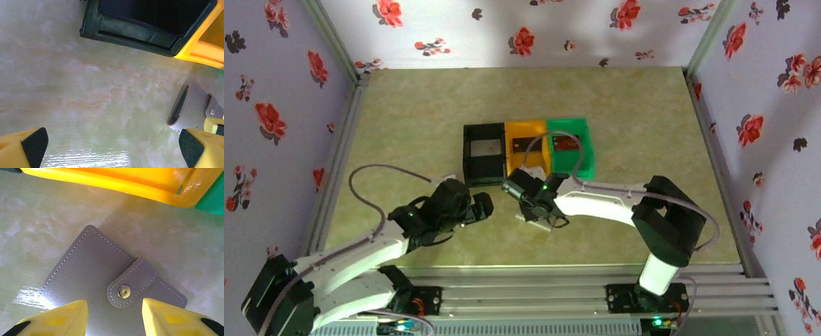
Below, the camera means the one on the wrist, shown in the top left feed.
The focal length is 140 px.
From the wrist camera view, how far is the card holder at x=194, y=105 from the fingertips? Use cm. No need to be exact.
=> 15
